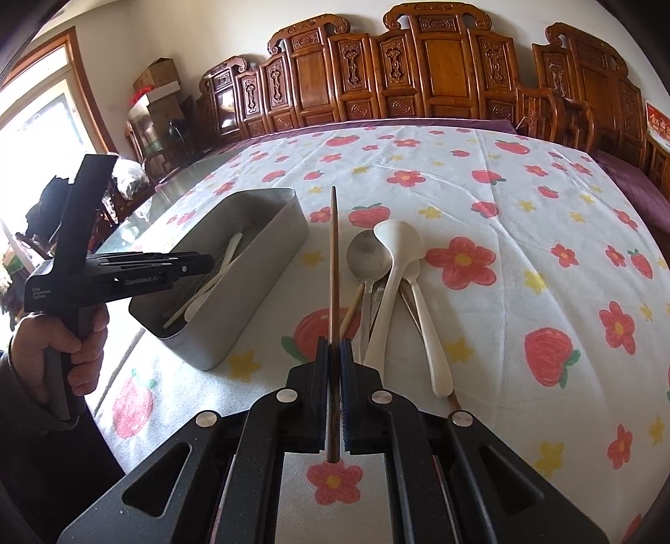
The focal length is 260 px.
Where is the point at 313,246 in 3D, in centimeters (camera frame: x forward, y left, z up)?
(28.0, 2.2, 3.9)

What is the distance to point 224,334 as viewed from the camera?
0.657 ft

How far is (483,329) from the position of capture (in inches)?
6.61

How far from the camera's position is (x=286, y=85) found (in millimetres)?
1156

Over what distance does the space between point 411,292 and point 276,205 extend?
19.9 cm

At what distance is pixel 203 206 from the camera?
0.472 m

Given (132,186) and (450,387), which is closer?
(450,387)

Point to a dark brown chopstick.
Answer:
(334,251)

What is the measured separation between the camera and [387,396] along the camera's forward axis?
7.2cm

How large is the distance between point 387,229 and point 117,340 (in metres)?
0.372

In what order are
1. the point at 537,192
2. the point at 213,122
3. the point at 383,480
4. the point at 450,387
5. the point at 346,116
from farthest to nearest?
the point at 213,122 → the point at 346,116 → the point at 537,192 → the point at 450,387 → the point at 383,480

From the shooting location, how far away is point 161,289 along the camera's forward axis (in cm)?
15.2

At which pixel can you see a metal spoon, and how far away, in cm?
(369,255), 22.4 cm

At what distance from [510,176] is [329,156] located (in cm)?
34.1

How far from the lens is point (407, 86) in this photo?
0.922m

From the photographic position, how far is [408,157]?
1.304 feet

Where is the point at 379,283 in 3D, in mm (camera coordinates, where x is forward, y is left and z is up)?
(220, -40, -1)

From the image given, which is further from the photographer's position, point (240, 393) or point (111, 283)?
point (240, 393)

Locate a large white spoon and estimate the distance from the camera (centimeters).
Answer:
[394,251], 20.8 centimeters

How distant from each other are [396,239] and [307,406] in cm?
16.9

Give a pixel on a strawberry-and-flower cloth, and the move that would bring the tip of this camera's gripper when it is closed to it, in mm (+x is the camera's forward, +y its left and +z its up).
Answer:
(503, 201), offset (134, -214, 139)
